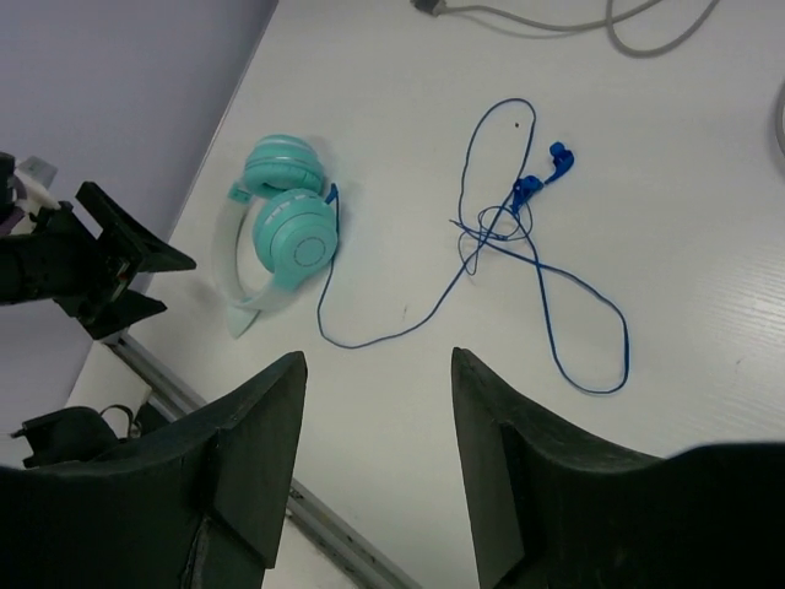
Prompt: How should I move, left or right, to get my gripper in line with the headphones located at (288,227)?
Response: left

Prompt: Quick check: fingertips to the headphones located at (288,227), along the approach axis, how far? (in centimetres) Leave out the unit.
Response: 25.9

